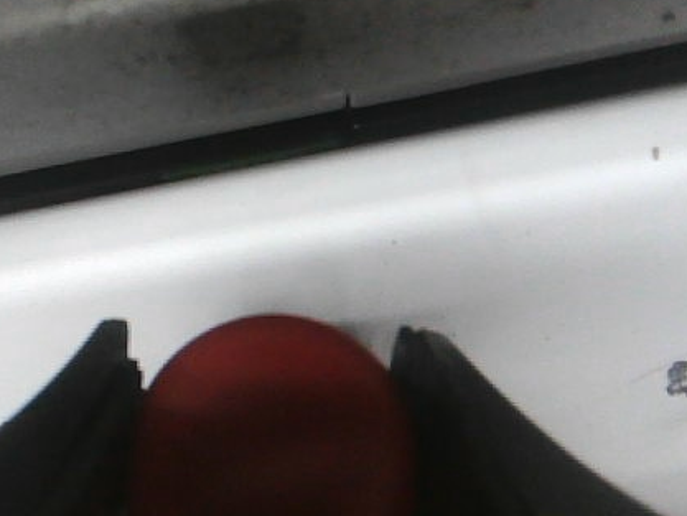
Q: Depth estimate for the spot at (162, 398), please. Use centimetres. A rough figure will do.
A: 11 cm
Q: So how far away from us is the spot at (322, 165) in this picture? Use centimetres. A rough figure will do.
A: 19 cm
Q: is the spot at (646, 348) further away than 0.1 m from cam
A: Yes
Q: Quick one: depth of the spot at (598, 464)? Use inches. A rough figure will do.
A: 7 in
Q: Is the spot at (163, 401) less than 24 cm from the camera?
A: Yes
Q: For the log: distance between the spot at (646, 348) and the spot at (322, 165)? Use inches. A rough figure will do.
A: 3 in
